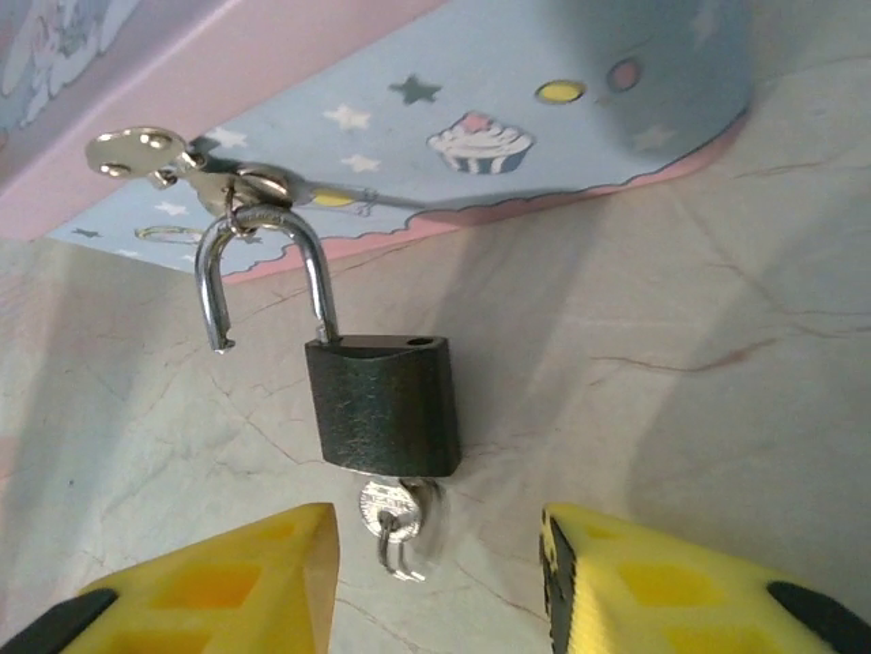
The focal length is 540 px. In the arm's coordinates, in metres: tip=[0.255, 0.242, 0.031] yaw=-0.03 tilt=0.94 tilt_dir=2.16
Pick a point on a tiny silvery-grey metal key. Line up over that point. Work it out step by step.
Tiny silvery-grey metal key: at (396, 525)
Going straight down, the gripper lands at: (500, 521)
Error right in the image: about -0.027 m
Error up in the image: about -0.002 m
Image right, in the arm's axes = (cos(yaw), sin(yaw)) = (cos(-0.03), sin(-0.03)) = (1.000, -0.030)
Image up, in the arm's axes = (-sin(yaw), cos(yaw)) = (0.030, 1.000)
Move = error right * image right + error up * image up = -0.027 * (1.000, -0.030) + (-0.002) * (0.030, 1.000) = (-0.027, -0.001) m
Goal = tip + move = (0.255, 0.242) + (-0.027, -0.001) = (0.228, 0.241) m
Distance to move = sqrt((-0.027)^2 + (-0.001)^2) = 0.027 m
Lined up before moving (within 0.02 m)? 0.027 >= 0.02, so no
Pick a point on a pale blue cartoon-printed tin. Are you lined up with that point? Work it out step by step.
Pale blue cartoon-printed tin: at (545, 82)
Going straight down, the gripper lands at: (500, 521)
Error right in the image: about 0.035 m
Error up in the image: about 0.061 m
Image right, in the arm's axes = (cos(yaw), sin(yaw)) = (cos(-0.03), sin(-0.03)) = (1.000, -0.030)
Image up, in the arm's axes = (-sin(yaw), cos(yaw)) = (0.030, 1.000)
Move = error right * image right + error up * image up = 0.035 * (1.000, -0.030) + 0.061 * (0.030, 1.000) = (0.037, 0.060) m
Goal = tip + move = (0.255, 0.242) + (0.037, 0.060) = (0.292, 0.302) m
Distance to move = sqrt(0.037^2 + 0.060^2) = 0.070 m
Lined up (within 0.02 m)? 0.070 >= 0.02, so no
